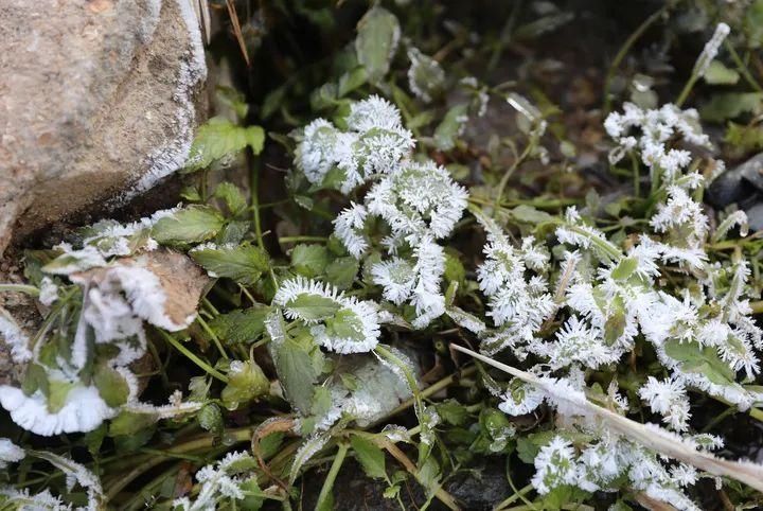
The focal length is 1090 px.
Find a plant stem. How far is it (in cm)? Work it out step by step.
Pixel: (625, 52)
Endpoints: (603, 116), (669, 2)
Apparent size = √((669 − 603)² + (116 − 2)²) = 132 px
Physical size ≈ 5.3 cm
Distance from the camera = focal length × physical size / apparent size = 1090 × 5.3 / 132 = 43.8 cm
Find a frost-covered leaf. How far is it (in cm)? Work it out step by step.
Pixel: (233, 262)
Endpoints: (191, 257), (269, 266)
Apparent size = √((269 − 191)² + (266 − 257)²) = 79 px
Physical size ≈ 2.6 cm
Distance from the camera = focal length × physical size / apparent size = 1090 × 2.6 / 79 = 35.9 cm
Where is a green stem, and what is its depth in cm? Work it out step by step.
Pixel: (177, 451)
Endpoints: (106, 494), (249, 427)
Apparent size = √((249 − 106)² + (494 − 427)²) = 158 px
Physical size ≈ 5.3 cm
Distance from the camera = focal length × physical size / apparent size = 1090 × 5.3 / 158 = 36.6 cm
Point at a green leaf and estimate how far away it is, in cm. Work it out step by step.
Pixel: (223, 142)
Endpoints: (189, 154), (263, 129)
Apparent size = √((263 − 189)² + (154 − 129)²) = 78 px
Physical size ≈ 2.7 cm
Distance from the camera = focal length × physical size / apparent size = 1090 × 2.7 / 78 = 37.7 cm
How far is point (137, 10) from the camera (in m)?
0.35
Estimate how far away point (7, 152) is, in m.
0.34
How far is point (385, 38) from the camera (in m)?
0.42
